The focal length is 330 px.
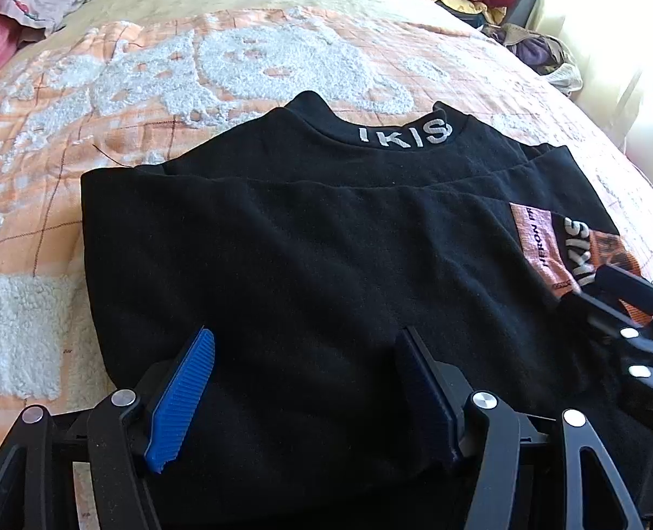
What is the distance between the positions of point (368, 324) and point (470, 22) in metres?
1.798

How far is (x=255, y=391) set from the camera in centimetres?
10.2

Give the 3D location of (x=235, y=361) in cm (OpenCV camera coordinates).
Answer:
(-3.0, 3.3, 10.7)

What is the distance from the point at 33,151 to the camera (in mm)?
174

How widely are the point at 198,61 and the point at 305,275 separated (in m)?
0.275

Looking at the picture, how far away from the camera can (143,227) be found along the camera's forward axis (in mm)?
126

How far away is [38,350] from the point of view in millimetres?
110

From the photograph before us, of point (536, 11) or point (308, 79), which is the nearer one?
point (308, 79)

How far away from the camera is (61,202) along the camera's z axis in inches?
5.99

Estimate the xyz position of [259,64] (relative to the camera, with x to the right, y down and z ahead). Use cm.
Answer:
(-6.2, -19.3, 27.7)

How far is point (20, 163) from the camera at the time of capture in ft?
0.536

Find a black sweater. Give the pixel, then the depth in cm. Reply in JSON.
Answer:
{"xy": [303, 230], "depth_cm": 14.4}

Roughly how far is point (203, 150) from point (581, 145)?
1.563 ft

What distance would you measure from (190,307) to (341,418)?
0.066 metres

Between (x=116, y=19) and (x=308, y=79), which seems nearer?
(x=308, y=79)

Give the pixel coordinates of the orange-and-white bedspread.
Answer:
(4, 242)

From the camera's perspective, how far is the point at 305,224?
14.6 centimetres

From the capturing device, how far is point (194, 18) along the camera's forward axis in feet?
1.156

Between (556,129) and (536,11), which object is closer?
(556,129)
